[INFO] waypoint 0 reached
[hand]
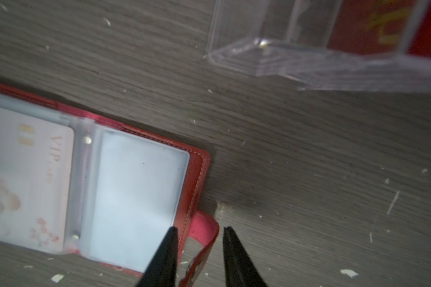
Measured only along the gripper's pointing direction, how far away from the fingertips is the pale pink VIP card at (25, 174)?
2.7 centimetres
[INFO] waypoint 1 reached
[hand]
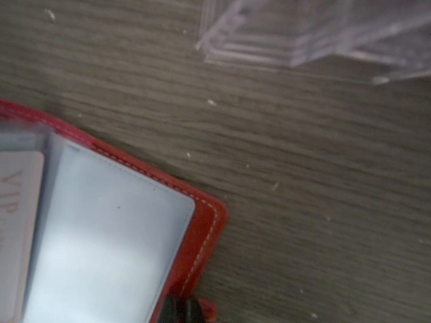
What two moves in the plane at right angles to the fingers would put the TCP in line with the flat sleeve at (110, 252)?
3.0 centimetres left; 1.6 centimetres up
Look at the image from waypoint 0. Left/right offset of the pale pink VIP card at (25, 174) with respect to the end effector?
11.4 centimetres left
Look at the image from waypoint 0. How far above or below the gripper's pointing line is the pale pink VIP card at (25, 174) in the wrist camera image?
1.9 centimetres up
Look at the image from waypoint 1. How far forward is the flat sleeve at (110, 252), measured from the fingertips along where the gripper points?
1.2 centimetres
